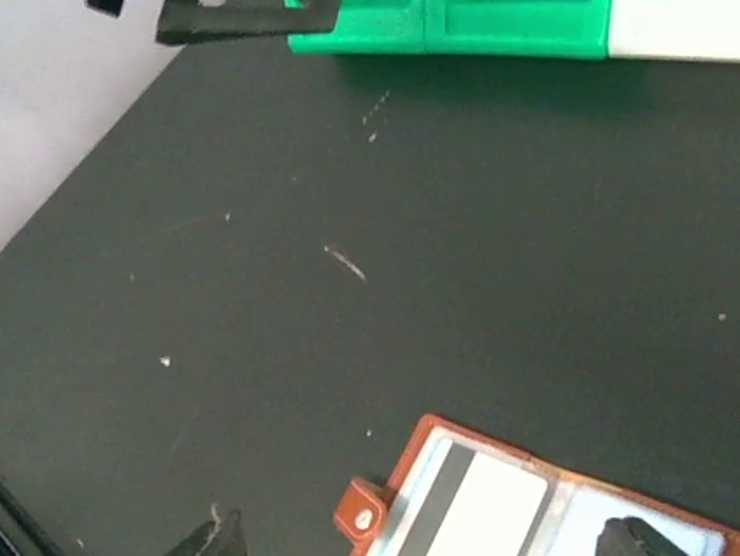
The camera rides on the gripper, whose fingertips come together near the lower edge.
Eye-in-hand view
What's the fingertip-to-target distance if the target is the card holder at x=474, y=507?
8.6 inches
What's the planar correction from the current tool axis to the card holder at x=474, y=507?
right: 1.0 inches and down: 5.4 inches
